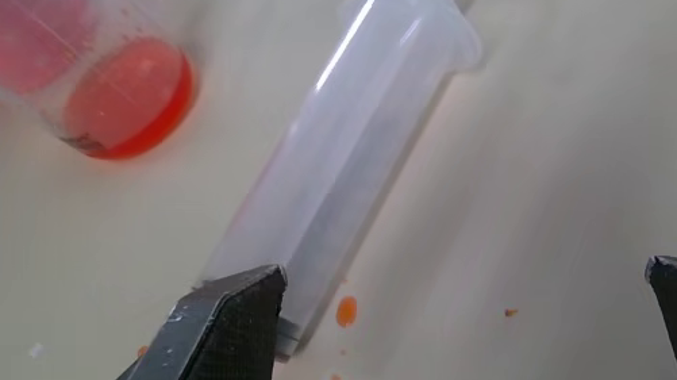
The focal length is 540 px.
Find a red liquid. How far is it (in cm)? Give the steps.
Pixel: (131, 99)
Edges: (81, 149), (179, 51)
Size in the image = sqrt((179 - 81)^2 + (149 - 51)^2) = 139 px
Physical size: about 5.8 cm
Distance from the camera = focal length * physical size / size in the image = 540 * 5.8 / 139 = 22.5 cm
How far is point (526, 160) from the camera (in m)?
0.164
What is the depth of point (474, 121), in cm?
17.6
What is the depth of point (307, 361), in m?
0.159
